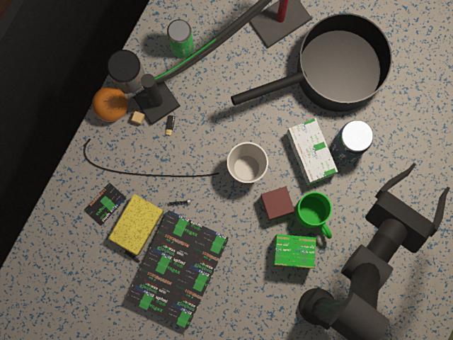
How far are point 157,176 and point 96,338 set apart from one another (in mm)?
383

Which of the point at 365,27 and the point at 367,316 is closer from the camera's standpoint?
the point at 367,316

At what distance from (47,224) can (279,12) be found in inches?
27.75

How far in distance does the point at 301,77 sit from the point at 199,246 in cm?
43.1

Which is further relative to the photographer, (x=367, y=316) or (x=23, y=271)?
(x=23, y=271)

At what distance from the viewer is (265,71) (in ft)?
6.219

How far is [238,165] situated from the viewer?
1864 millimetres

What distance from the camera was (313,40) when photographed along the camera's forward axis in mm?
1900

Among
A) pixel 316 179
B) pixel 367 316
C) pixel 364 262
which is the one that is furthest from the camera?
pixel 316 179

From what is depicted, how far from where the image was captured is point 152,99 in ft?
5.872

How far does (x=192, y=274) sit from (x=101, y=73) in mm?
966

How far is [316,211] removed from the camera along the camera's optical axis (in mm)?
1851

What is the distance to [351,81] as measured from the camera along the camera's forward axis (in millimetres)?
1888

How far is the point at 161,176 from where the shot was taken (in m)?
1.862

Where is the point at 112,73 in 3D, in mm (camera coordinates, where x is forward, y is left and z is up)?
(1784, 248, 210)

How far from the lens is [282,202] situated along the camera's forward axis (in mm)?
1799

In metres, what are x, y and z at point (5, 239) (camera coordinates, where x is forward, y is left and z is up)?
(2.451, 0.660, -0.206)
